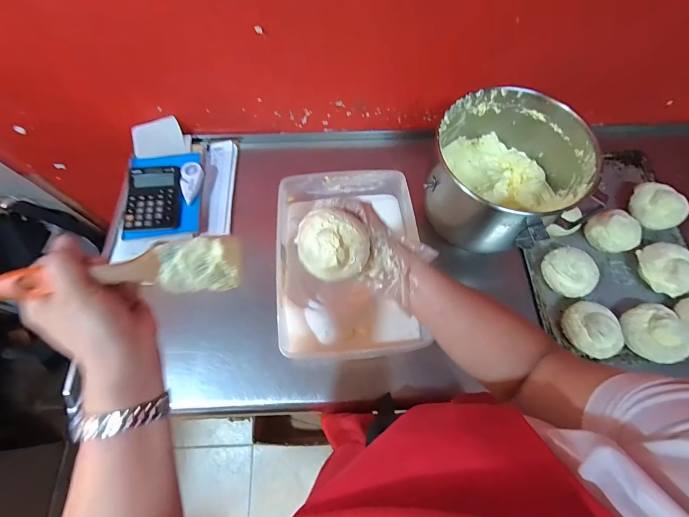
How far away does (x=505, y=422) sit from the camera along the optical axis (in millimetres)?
225

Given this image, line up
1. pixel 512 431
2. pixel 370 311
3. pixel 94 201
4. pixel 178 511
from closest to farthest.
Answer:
pixel 512 431 → pixel 178 511 → pixel 370 311 → pixel 94 201

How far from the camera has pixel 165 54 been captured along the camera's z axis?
632mm

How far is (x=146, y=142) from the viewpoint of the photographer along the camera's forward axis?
719 millimetres

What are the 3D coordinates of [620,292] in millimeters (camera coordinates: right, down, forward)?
(531, 66, 624)

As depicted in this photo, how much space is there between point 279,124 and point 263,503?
1234 mm

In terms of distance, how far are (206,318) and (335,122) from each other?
1.669ft

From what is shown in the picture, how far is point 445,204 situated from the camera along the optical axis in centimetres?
54.5

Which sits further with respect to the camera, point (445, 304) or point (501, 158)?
point (501, 158)

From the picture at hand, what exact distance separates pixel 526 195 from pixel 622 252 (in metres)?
0.252

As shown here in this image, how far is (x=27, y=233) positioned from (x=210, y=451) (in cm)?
96.9

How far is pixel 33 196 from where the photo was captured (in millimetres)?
917

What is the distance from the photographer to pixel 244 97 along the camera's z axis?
693 millimetres

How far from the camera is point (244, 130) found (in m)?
0.751

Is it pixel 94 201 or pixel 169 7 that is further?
pixel 94 201

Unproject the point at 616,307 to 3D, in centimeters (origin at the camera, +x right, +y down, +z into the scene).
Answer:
(51.8, 9.4, 61.7)

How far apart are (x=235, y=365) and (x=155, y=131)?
539 mm

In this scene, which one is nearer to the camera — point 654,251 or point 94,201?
point 654,251

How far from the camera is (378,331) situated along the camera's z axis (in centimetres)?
55.4

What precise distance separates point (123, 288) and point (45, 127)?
0.769 m

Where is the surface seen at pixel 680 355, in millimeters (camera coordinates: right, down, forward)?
(556, 161, 537)

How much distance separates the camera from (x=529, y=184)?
1.944ft

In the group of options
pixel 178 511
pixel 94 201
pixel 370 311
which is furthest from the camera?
pixel 94 201
